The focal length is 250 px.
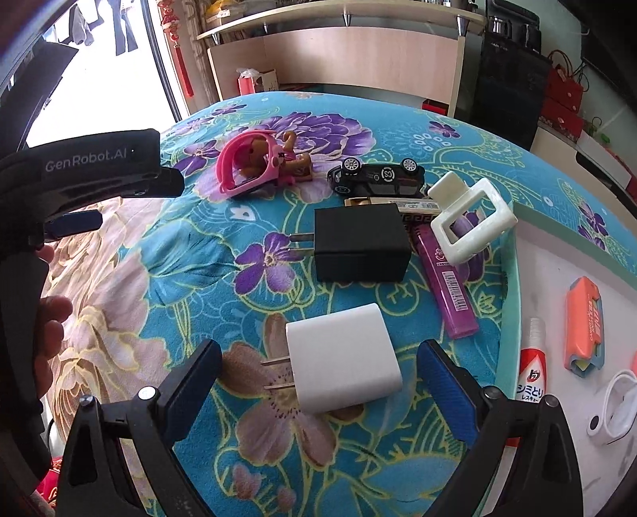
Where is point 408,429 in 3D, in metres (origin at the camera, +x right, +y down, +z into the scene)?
(0.042, 0.072, 0.091)

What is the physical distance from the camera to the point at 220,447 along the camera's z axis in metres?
0.090

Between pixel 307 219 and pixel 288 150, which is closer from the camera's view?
pixel 307 219

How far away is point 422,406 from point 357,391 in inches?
1.60

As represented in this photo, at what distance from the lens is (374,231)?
4.99 inches

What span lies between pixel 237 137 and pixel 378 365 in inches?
7.53

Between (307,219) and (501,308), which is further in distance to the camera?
(307,219)

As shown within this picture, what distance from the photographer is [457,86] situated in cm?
55.4

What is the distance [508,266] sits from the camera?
11.6cm

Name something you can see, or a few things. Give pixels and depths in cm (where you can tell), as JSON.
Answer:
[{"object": "black toy car", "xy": [376, 175], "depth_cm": 15.8}, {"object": "purple lighter", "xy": [448, 290], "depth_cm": 12.3}, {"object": "white tray", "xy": [563, 424]}, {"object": "white clip", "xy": [470, 217], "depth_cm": 16.7}, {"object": "orange case", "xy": [585, 322]}, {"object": "red-white bottle", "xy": [530, 366]}]

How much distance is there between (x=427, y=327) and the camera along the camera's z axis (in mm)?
120

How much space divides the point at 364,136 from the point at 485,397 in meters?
0.266

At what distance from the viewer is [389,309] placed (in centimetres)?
12.9

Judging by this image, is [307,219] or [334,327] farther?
[307,219]

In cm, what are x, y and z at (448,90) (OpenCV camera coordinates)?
(67.8, -95.4, 86.0)

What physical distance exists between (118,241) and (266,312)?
0.593ft

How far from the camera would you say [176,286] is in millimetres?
144

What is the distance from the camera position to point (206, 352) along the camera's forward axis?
9.7 cm
